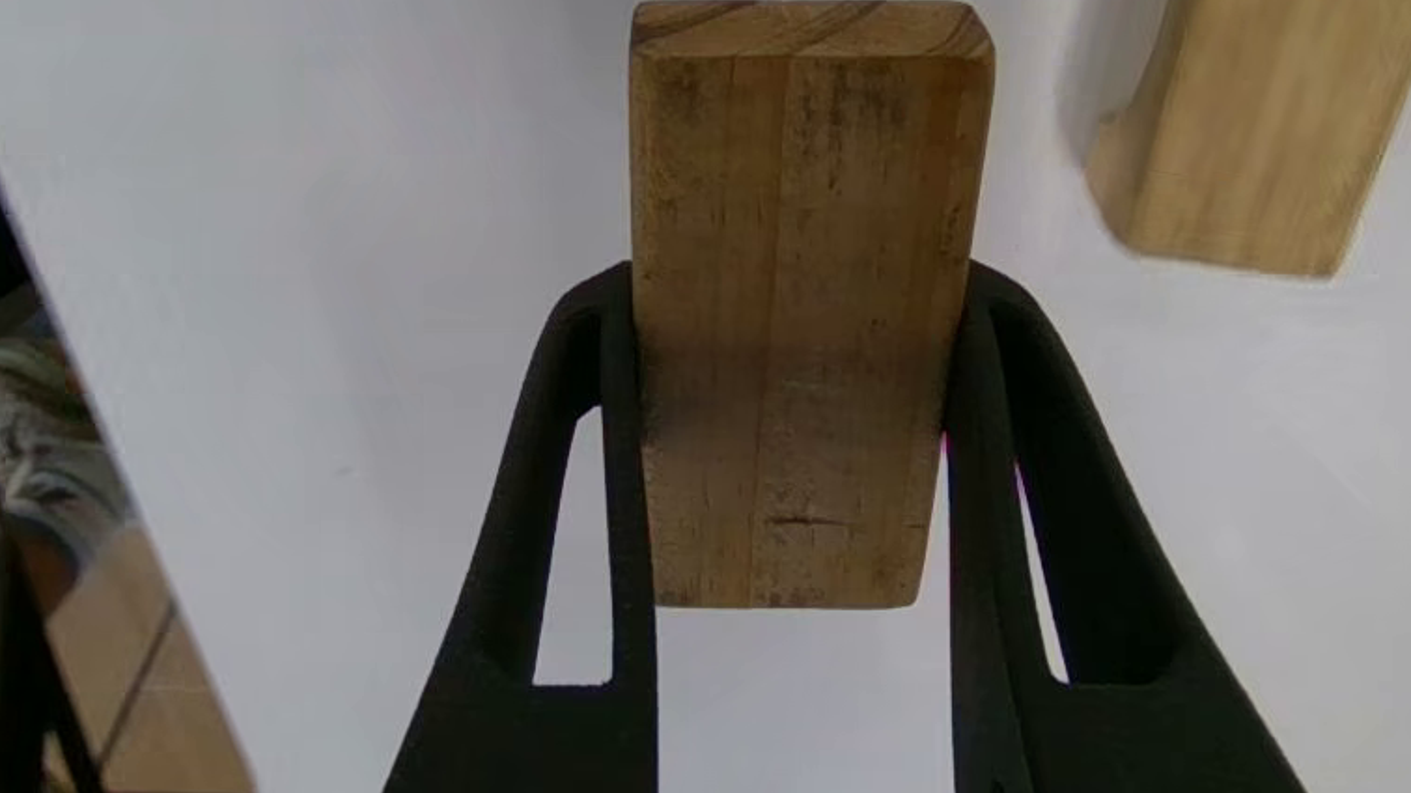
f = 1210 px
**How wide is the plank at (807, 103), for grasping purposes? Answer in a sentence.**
Edge to edge, the plank at (807, 103) spans 3.2 cm.

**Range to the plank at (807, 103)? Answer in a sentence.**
The plank at (807, 103) appears at a camera distance of 10.8 cm.

